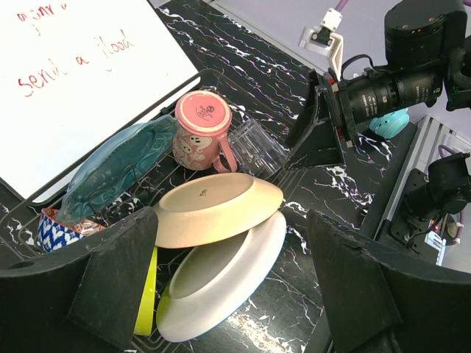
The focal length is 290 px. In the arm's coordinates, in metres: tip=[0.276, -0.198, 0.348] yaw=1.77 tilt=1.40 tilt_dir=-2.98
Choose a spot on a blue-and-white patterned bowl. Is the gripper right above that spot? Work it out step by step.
Blue-and-white patterned bowl: at (54, 235)
Spot straight below the gripper: (199, 283)
Offset right in the picture ≈ -0.168 m
Offset up in the picture ≈ 0.050 m
Picture right, in the arm's axes = (cos(yaw), sin(yaw)) = (cos(1.77), sin(1.77)) = (-0.198, 0.980)
Picture up, in the arm's axes = (-sin(yaw), cos(yaw)) = (-0.980, -0.198)
Move = offset right * picture right + offset up * picture up = -0.168 * (-0.198, 0.980) + 0.050 * (-0.980, -0.198) = (-0.016, -0.175) m
Goal = tip + move = (0.276, -0.198) + (-0.016, -0.175) = (0.260, -0.373) m
Length of the move = sqrt((-0.016)^2 + (-0.175)^2) = 0.176 m
Lined up (within 0.02 m)? 0.176 >= 0.02, so no
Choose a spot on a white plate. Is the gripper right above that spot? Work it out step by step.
White plate: at (218, 276)
Spot straight below the gripper: (199, 283)
Offset right in the picture ≈ 0.017 m
Offset up in the picture ≈ 0.005 m
Picture right, in the arm's axes = (cos(yaw), sin(yaw)) = (cos(1.77), sin(1.77)) = (-0.198, 0.980)
Picture up, in the arm's axes = (-sin(yaw), cos(yaw)) = (-0.980, -0.198)
Move = offset right * picture right + offset up * picture up = 0.017 * (-0.198, 0.980) + 0.005 * (-0.980, -0.198) = (-0.008, 0.016) m
Goal = tip + move = (0.276, -0.198) + (-0.008, 0.016) = (0.268, -0.182) m
Length of the move = sqrt((-0.008)^2 + 0.016^2) = 0.018 m
Lined up (within 0.02 m)? 0.018 < 0.02, so yes
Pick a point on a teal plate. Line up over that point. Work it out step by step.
Teal plate: at (133, 151)
Spot straight below the gripper: (199, 283)
Offset right in the picture ≈ -0.104 m
Offset up in the picture ≈ 0.181 m
Picture right, in the arm's axes = (cos(yaw), sin(yaw)) = (cos(1.77), sin(1.77)) = (-0.198, 0.980)
Picture up, in the arm's axes = (-sin(yaw), cos(yaw)) = (-0.980, -0.198)
Move = offset right * picture right + offset up * picture up = -0.104 * (-0.198, 0.980) + 0.181 * (-0.980, -0.198) = (-0.157, -0.138) m
Goal = tip + move = (0.276, -0.198) + (-0.157, -0.138) = (0.119, -0.336) m
Length of the move = sqrt((-0.157)^2 + (-0.138)^2) = 0.209 m
Already lined up (within 0.02 m)? 0.209 >= 0.02, so no
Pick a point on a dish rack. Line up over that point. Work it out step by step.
Dish rack: at (18, 224)
Spot straight below the gripper: (199, 283)
Offset right in the picture ≈ -0.271 m
Offset up in the picture ≈ 0.100 m
Picture right, in the arm's axes = (cos(yaw), sin(yaw)) = (cos(1.77), sin(1.77)) = (-0.198, 0.980)
Picture up, in the arm's axes = (-sin(yaw), cos(yaw)) = (-0.980, -0.198)
Move = offset right * picture right + offset up * picture up = -0.271 * (-0.198, 0.980) + 0.100 * (-0.980, -0.198) = (-0.044, -0.285) m
Goal = tip + move = (0.276, -0.198) + (-0.044, -0.285) = (0.232, -0.483) m
Length of the move = sqrt((-0.044)^2 + (-0.285)^2) = 0.288 m
Already lined up (within 0.02 m)? 0.288 >= 0.02, so no
